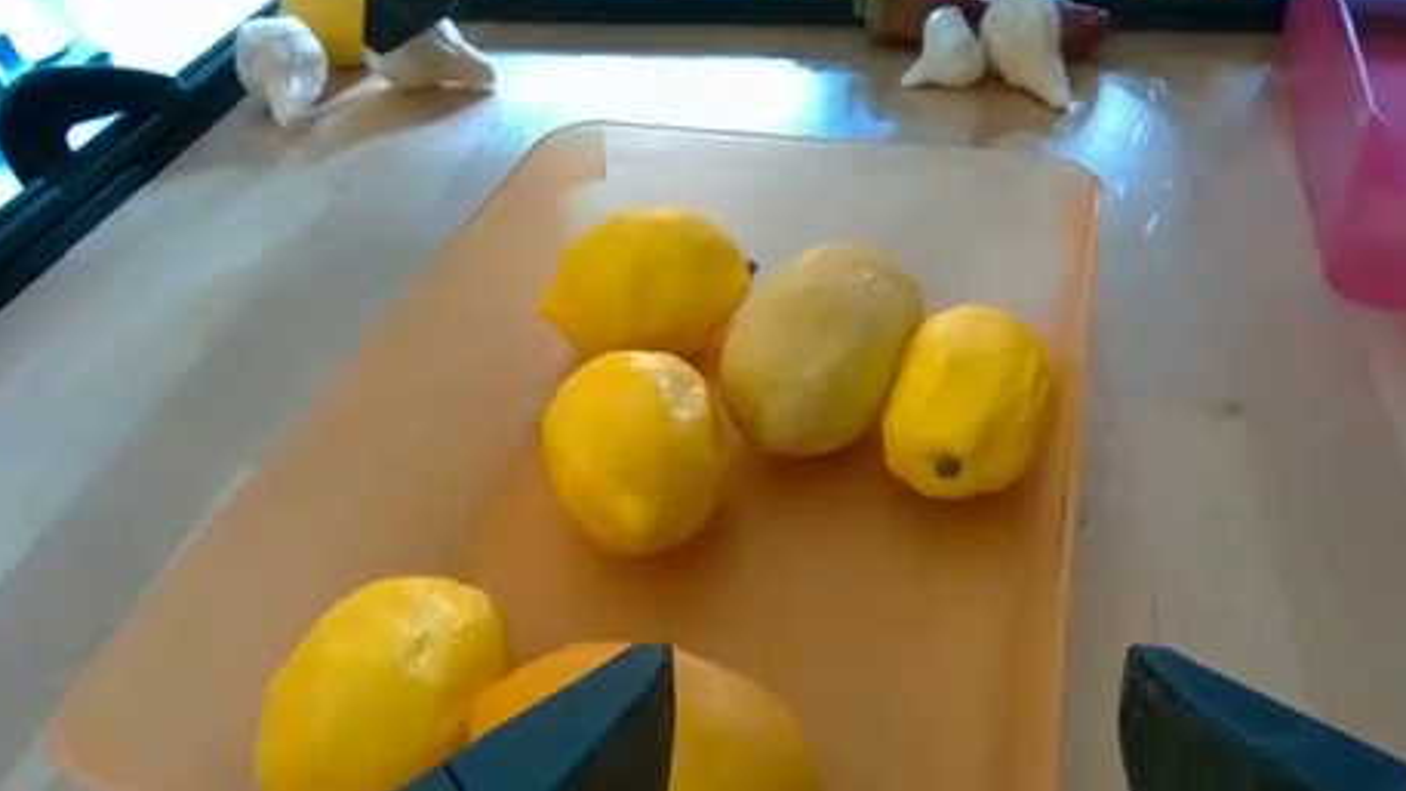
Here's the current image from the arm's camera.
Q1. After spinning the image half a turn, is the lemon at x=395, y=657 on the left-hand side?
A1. No.

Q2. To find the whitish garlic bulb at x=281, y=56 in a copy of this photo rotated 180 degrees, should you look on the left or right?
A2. Right.

